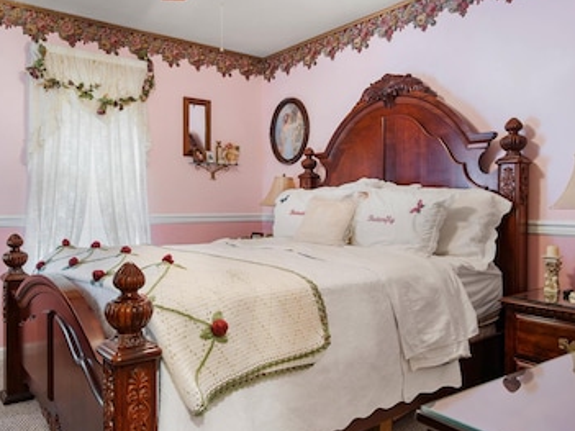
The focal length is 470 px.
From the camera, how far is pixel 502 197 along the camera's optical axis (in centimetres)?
299

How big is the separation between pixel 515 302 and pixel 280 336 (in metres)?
1.47

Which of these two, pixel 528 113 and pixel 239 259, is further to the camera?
pixel 528 113

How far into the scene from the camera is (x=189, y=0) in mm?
3369

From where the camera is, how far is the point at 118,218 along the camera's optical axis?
12.3 feet

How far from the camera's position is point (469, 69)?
3269mm

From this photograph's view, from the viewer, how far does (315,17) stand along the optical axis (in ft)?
12.4

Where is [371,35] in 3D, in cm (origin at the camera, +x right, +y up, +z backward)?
(64, 144, -384)

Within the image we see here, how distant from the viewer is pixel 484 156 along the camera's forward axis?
10.4ft

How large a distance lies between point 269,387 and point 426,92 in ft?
8.07

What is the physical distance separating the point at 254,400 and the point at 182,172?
116 inches

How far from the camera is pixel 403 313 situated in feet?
7.22

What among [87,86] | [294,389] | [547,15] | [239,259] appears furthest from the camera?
[87,86]

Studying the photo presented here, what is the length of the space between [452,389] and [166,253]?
5.29 feet

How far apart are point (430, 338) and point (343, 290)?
557 mm

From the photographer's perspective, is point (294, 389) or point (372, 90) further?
point (372, 90)

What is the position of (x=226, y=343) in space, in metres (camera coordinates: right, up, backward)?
(-0.21, -0.42, -1.56)

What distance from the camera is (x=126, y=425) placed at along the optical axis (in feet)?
4.38

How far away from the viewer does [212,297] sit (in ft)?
5.33

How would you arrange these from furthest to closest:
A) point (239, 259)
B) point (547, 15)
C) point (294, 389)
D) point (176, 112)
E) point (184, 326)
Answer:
1. point (176, 112)
2. point (547, 15)
3. point (239, 259)
4. point (294, 389)
5. point (184, 326)

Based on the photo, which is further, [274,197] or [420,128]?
[274,197]

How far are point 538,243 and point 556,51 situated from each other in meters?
1.11

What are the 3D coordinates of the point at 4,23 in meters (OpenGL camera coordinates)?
(-2.11, 1.42, -3.20)
